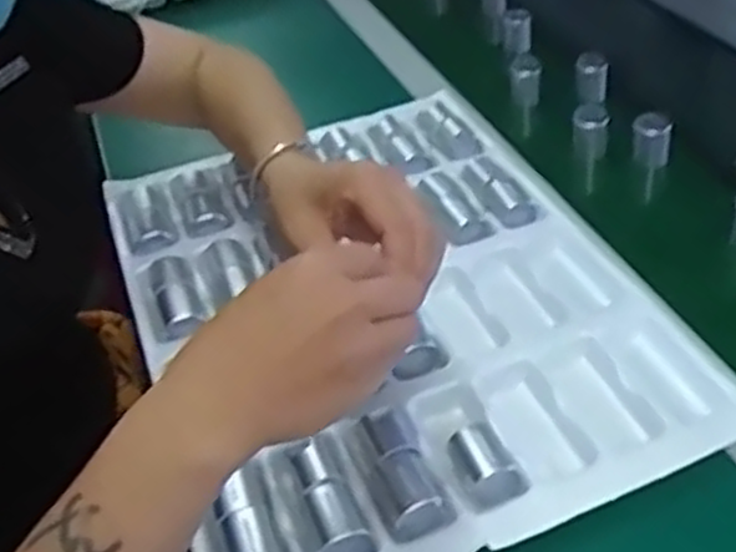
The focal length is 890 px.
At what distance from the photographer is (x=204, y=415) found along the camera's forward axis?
0.375m

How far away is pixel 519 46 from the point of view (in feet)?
2.967

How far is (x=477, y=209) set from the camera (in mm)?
668

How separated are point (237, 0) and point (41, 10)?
0.528 metres

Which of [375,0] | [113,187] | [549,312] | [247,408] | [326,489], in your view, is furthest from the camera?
[375,0]

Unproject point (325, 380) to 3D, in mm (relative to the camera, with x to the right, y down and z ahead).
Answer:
(-18, 46, 395)

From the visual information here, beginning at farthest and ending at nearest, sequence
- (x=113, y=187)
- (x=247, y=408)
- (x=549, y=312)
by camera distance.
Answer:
(x=113, y=187), (x=549, y=312), (x=247, y=408)

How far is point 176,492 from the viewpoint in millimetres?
369

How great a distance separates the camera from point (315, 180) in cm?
52.4

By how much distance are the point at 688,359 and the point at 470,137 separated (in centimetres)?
29.1

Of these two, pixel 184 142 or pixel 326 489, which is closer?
pixel 326 489

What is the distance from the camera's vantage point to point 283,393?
386 millimetres

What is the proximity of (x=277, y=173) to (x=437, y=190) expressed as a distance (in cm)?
16.4

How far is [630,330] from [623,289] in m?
0.042

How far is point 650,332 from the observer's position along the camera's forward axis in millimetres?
556

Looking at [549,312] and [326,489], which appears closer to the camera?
[326,489]

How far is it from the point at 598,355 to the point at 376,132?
30.1 cm

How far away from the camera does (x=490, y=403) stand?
1.728ft

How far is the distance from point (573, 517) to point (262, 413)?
181 millimetres

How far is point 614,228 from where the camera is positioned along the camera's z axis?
0.750 m

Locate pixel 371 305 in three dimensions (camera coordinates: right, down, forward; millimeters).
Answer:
(2, 13, 400)

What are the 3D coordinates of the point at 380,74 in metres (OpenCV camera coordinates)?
(0.018, -0.266, 1.170)

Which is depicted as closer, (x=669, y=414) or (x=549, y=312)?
(x=669, y=414)
